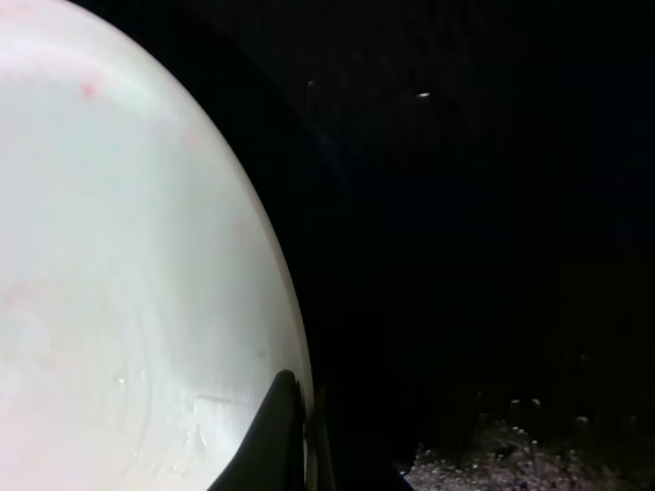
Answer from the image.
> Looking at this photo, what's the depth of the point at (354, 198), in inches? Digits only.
3.7
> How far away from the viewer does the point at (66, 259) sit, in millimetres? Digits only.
110
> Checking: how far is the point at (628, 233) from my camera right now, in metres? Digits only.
0.084
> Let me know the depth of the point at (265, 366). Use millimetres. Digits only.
99
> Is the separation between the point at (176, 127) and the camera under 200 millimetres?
yep
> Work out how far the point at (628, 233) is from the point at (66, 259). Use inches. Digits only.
4.9
